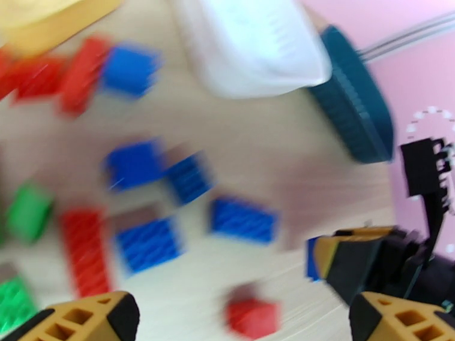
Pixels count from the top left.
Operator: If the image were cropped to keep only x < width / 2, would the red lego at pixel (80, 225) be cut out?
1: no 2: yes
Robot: 1
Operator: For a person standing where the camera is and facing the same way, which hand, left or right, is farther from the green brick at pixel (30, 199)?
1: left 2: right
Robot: 2
